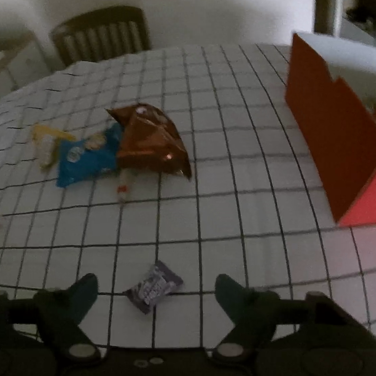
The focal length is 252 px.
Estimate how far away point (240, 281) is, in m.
0.192
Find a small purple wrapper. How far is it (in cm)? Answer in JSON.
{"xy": [154, 287], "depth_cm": 20.1}
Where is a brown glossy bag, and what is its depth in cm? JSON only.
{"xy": [151, 143], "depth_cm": 22.6}
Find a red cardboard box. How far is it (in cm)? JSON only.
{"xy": [341, 148], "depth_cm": 16.9}
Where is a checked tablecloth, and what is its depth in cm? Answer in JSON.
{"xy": [230, 192], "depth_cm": 23.5}
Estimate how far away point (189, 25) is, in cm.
82.7
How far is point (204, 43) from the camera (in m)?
0.903
